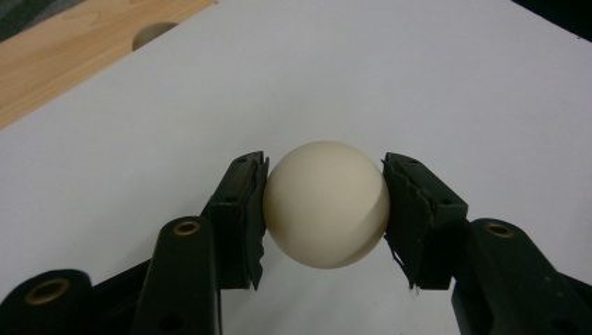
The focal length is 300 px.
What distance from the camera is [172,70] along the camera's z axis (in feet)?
0.699

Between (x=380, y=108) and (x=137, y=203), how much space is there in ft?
0.550

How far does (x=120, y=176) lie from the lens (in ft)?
0.576

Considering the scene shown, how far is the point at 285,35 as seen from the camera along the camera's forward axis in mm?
238

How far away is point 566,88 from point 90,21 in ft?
1.290

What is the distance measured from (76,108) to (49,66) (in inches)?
2.85

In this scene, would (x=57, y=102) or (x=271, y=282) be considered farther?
(x=57, y=102)

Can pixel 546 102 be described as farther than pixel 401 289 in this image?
Yes

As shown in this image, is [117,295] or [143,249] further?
[143,249]

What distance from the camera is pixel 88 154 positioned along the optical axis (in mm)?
180

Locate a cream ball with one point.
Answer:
(326, 204)

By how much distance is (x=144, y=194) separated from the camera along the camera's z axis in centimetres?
17.2

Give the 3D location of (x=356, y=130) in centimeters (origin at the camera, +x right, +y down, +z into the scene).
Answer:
(4.1, -2.5, 20.5)

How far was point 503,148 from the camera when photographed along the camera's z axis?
8.24 inches

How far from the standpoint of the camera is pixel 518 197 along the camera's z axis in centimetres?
19.3

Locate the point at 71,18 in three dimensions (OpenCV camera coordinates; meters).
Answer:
(-0.188, -0.125, 0.252)

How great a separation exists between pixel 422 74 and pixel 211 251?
22.2cm

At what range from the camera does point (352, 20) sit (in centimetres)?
25.2
